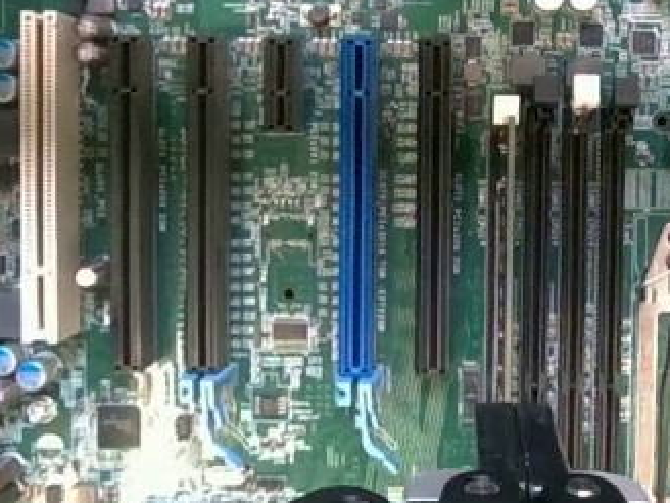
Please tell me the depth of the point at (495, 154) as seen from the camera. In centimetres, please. Approx. 21.5 centimetres.
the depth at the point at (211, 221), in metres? Approx. 0.225 metres.
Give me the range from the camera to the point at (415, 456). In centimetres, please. Approx. 23.0 centimetres.
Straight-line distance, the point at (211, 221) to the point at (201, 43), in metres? Approx. 0.048 metres.
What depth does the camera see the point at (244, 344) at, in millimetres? Approx. 232 millimetres.
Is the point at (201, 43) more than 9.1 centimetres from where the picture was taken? Yes.
